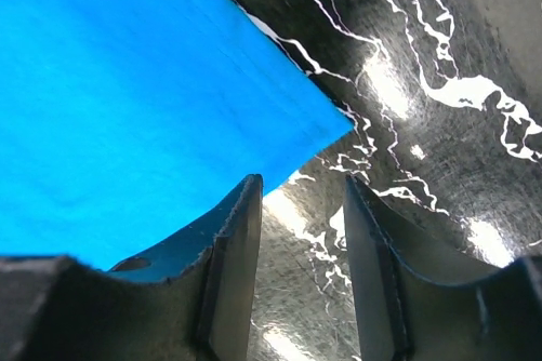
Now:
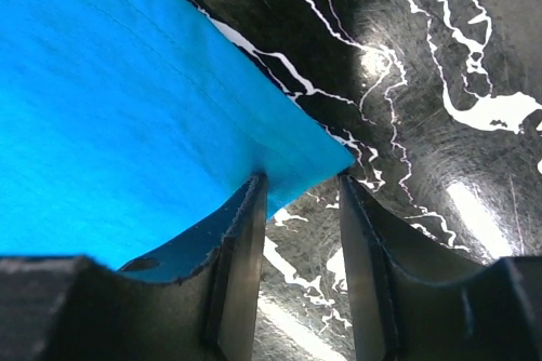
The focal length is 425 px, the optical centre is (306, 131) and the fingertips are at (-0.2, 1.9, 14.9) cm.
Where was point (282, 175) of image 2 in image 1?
[297, 140]
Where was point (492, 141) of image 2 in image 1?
[461, 116]
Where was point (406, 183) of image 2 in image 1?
[393, 149]
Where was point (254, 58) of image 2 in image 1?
[277, 44]
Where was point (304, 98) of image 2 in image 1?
[314, 76]
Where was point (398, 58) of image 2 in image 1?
[384, 46]
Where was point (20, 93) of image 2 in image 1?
[106, 65]
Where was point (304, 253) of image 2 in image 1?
[311, 210]
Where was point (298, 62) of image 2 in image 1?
[309, 47]
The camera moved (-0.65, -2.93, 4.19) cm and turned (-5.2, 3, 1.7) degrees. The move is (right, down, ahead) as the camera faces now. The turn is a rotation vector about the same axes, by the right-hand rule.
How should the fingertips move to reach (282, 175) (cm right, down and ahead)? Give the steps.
Match in image 1: (297, 140)
Lens distortion: small
With the camera's turn undone = (297, 140) rotated by (5.2, -3, -1.7) degrees = (274, 102)
Parallax in y = 102 − 175 = -73 px
Pixels from centre = 102 − 131 = -29 px
Depth = (focal length × move down − pixels from centre × move ahead) / parallax = (425 × (-2.93) − (-29) × 4.19) / (-73) = (-1245.25 − (-121.51)) / (-73) = -1123.74 / (-73) = 15.4 cm
Right of the camera = (x − centre x) × depth / focal length = (282 − 306) × 15.4 / 425 = -0.9 cm
Down from the camera = (y − centre y) × depth / focal length = (175 − 131) × 15.4 / 425 = 1.6 cm
From the fingertips = (right, down, depth) − fingertips = (-0.9, 1.6, 15.4) − (-0.2, 1.9, 14.9) = (-0.7, -0.3, 0.5) cm
Is that point where the fingertips would close? maybe
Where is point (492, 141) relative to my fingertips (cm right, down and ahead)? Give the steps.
Match in image 1: (461, 116)
Lens distortion: small
With the camera's turn undone = (461, 116) rotated by (5.2, -3, -1.7) degrees = (436, 74)
Parallax in y = 74 − 141 = -67 px
Pixels from centre = 74 − 131 = -57 px
Depth = (focal length × move down − pixels from centre × move ahead) / parallax = (425 × (-2.93) − (-57) × 4.19) / (-67) = (-1245.25 − (-238.83)) / (-67) = -1006.42 / (-67) = 15.0 cm
Right of the camera = (x − centre x) × depth / focal length = (492 − 306) × 15.0 / 425 = 6.6 cm
Down from the camera = (y − centre y) × depth / focal length = (141 − 131) × 15.0 / 425 = 0.4 cm
From the fingertips = (right, down, depth) − fingertips = (6.6, 0.4, 15.0) − (-0.2, 1.9, 14.9) = (6.8, -1.5, 0.1) cm
Is that point where the fingertips would close? no
